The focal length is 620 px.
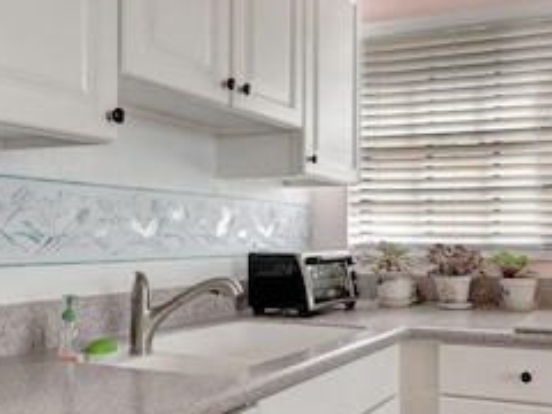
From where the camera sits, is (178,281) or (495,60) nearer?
(178,281)

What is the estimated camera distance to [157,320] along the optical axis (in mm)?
1607

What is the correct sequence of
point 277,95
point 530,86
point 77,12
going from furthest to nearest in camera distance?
1. point 530,86
2. point 277,95
3. point 77,12

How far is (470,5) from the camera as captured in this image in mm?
2491

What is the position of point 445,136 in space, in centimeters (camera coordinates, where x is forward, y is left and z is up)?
(253, -72, 29)

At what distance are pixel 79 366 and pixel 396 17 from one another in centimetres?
196

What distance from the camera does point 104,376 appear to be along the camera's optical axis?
49.8 inches

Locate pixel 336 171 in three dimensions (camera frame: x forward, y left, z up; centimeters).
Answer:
(224, -24, 12)

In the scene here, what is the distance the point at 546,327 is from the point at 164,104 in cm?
125

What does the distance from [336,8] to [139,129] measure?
0.86m

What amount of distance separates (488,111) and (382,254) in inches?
28.5

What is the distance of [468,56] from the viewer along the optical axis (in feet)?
8.19

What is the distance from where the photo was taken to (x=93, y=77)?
54.8 inches

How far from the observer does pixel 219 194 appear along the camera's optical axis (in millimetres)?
2197

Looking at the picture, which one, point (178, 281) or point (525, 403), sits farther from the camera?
point (178, 281)

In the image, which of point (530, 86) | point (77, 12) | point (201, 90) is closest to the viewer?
point (77, 12)

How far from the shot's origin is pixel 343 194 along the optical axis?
107 inches

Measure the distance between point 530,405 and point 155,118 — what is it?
1376 mm

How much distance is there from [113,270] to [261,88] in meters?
0.65

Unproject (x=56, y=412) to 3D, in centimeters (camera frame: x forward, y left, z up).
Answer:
(101, 32, -32)

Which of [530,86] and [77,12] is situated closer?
[77,12]

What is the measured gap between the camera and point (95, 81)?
1394mm

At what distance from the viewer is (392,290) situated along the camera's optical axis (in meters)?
2.36
